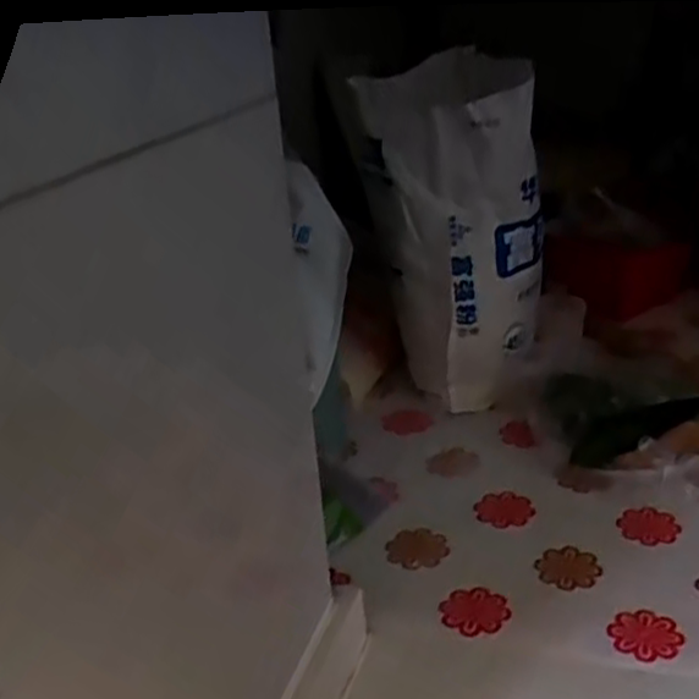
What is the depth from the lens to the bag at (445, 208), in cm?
92.3
